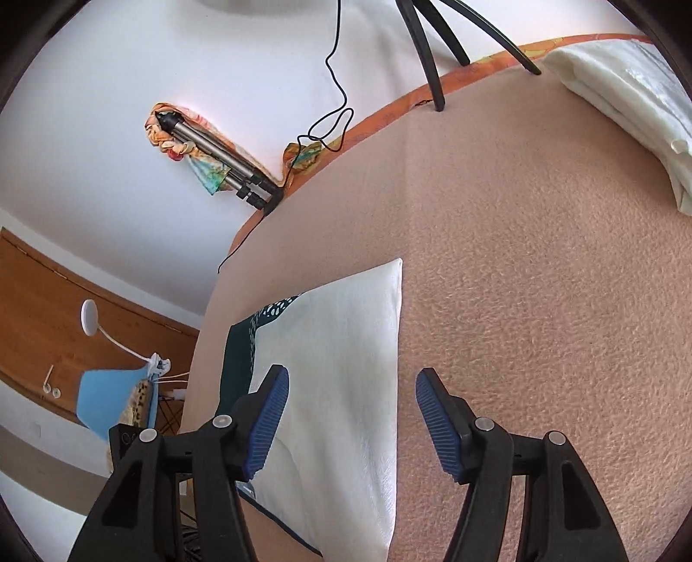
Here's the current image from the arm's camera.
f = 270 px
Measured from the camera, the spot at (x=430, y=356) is 13.4 centimetres away.
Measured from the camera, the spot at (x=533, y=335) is 9.9 centimetres away.
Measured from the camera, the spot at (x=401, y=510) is 10.3 centimetres away.
